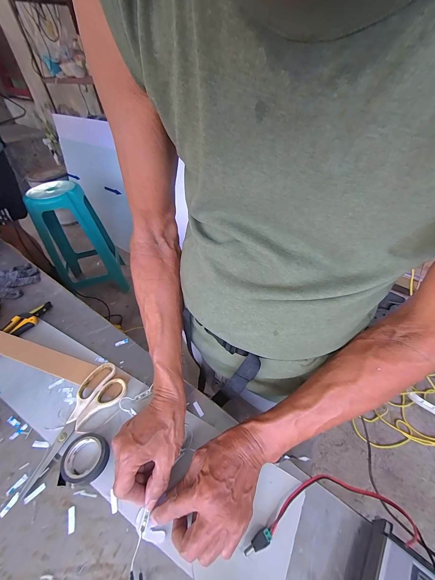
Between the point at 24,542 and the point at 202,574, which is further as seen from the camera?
the point at 24,542

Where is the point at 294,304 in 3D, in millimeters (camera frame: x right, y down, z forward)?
(80, 15, 244)

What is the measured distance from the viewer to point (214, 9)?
13.8 cm

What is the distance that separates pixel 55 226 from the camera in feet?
4.739

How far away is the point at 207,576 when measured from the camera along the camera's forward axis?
9.94 inches

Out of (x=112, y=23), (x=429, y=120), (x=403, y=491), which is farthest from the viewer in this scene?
(x=403, y=491)

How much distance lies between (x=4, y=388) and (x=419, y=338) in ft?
2.057

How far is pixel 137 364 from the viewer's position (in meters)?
0.447

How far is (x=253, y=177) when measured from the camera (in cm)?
18.8

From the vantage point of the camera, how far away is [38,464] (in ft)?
1.087

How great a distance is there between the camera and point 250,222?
246 mm

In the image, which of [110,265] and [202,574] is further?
[110,265]

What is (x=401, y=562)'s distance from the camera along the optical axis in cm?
22.7

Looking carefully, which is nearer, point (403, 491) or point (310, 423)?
point (310, 423)

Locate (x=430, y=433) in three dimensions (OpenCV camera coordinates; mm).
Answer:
(902, 609, 990)

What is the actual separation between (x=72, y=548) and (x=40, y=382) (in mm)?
249

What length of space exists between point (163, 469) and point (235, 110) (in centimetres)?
37.2

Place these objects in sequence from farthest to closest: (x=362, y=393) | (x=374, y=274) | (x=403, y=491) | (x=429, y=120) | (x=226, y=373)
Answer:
(x=403, y=491)
(x=226, y=373)
(x=362, y=393)
(x=374, y=274)
(x=429, y=120)

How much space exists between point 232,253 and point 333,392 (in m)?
0.203

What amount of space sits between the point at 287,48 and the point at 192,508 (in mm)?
394

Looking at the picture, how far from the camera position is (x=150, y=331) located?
1.120ft

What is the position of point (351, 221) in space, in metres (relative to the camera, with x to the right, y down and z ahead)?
(0.106, -0.054, 0.184)

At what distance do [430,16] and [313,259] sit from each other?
16.6 centimetres
